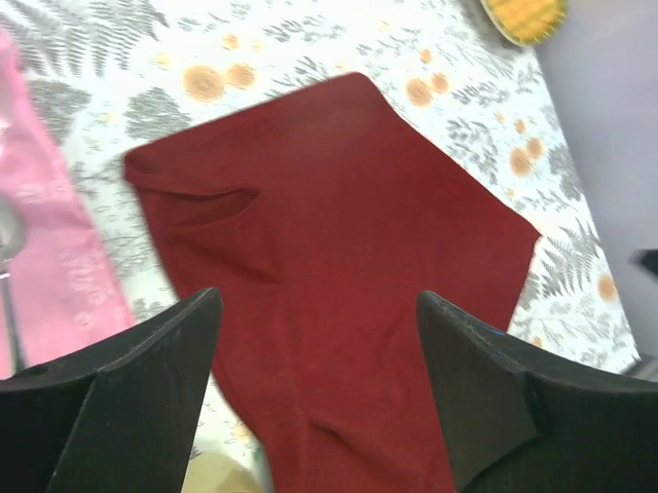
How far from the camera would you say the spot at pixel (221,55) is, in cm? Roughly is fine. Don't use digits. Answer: forty centimetres
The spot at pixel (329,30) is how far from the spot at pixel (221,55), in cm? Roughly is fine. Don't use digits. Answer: fourteen centimetres
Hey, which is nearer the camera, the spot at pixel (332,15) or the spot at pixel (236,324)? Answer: the spot at pixel (236,324)
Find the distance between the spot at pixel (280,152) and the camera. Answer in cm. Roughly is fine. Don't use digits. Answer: forty-two centimetres
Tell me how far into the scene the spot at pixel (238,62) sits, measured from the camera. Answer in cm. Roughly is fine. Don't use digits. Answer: forty-one centimetres
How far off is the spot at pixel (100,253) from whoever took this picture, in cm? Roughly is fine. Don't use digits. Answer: thirty-three centimetres
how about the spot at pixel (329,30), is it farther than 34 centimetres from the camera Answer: yes
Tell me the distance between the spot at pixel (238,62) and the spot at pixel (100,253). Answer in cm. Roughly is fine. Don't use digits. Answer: twenty-three centimetres
